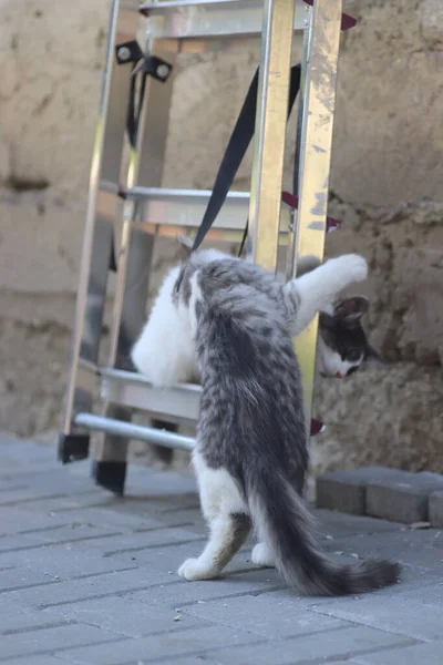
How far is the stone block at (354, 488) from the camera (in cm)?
379.1
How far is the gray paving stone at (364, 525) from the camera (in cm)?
358.6
